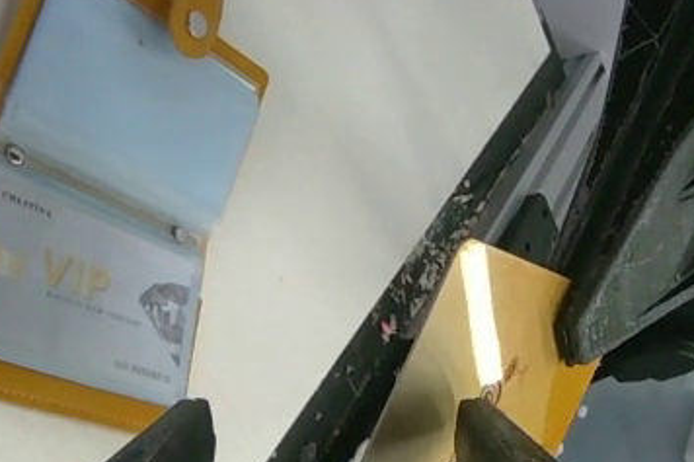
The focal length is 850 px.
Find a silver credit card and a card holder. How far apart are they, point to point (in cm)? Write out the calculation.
Silver credit card: pixel (73, 281), depth ≈ 28.5 cm
Card holder: pixel (119, 96), depth ≈ 29.5 cm
Gap across the image ≈ 6.7 cm
Depth gap = 29.5 - 28.5 = 1.0 cm
Straight-line distance = sqrt(gap across the image^2 + depth gap^2) = sqrt(6.7^2 + 1.0^2) = 6.8 cm
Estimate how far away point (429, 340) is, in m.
0.14
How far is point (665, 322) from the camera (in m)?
0.42
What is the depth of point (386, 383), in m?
0.43
